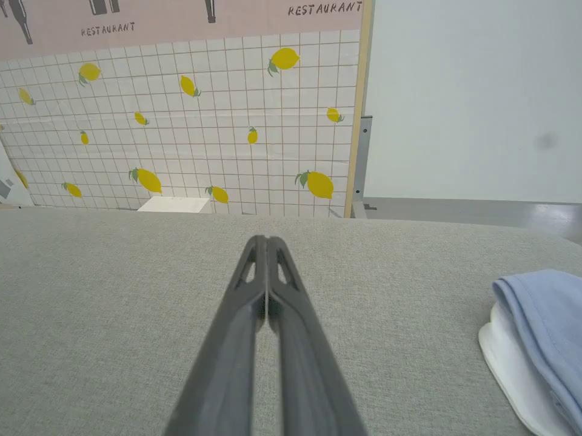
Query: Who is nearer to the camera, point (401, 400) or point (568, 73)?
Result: Closer: point (401, 400)
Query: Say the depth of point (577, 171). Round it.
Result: Roughly 101cm.
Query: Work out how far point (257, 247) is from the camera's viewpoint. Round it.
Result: That's 10cm.
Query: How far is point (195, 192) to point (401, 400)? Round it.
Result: About 91cm, straight-line.
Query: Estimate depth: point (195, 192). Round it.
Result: The camera is 101cm from point (195, 192).
